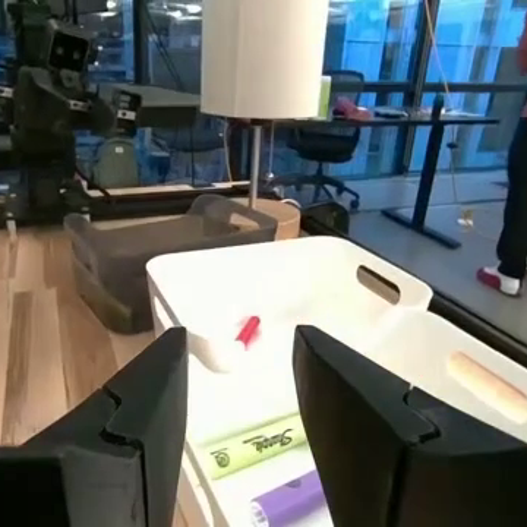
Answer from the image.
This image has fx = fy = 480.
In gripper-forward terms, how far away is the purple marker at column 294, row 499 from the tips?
8.1 centimeters

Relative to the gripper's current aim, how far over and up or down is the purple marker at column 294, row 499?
right by 3.6 centimeters / down by 13.3 centimeters

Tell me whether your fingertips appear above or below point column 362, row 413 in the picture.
above

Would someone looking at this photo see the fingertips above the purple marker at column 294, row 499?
yes

